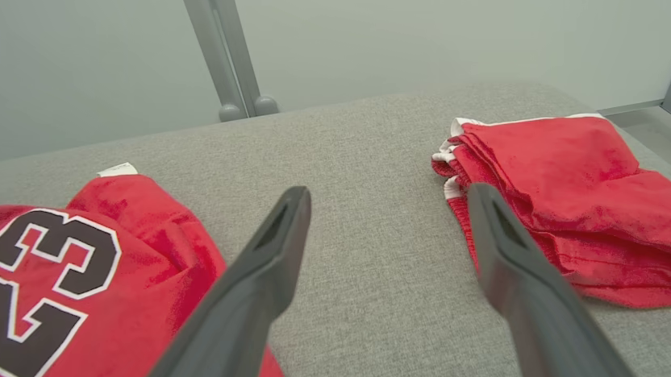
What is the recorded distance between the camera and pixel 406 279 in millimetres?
247

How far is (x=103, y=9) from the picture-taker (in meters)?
0.569

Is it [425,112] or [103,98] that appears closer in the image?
[425,112]

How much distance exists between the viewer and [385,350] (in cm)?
21.7

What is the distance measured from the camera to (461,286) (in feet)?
0.785

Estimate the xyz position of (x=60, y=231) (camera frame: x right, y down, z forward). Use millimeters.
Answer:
(-163, 26, 250)

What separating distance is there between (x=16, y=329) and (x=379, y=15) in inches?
22.84

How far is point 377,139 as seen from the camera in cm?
36.7

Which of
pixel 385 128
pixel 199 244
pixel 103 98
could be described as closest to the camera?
pixel 199 244

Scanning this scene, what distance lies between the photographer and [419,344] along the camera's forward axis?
0.712 feet

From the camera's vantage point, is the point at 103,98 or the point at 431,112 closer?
the point at 431,112

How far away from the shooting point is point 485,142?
0.865 feet

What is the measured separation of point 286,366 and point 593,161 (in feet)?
0.815

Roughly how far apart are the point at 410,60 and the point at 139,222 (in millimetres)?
540

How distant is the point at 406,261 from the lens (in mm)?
257

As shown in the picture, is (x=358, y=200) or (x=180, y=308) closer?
(x=180, y=308)

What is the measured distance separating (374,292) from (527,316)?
17.7 cm

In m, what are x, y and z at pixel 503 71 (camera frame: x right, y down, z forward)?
(0.320, -0.222, 0.713)

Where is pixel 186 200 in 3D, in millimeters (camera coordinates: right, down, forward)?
(-117, 10, 326)

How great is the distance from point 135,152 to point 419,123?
0.279m

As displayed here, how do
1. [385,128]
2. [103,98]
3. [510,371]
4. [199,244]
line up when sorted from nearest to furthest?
1. [510,371]
2. [199,244]
3. [385,128]
4. [103,98]

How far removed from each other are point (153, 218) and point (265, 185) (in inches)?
3.57

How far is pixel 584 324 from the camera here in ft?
0.215
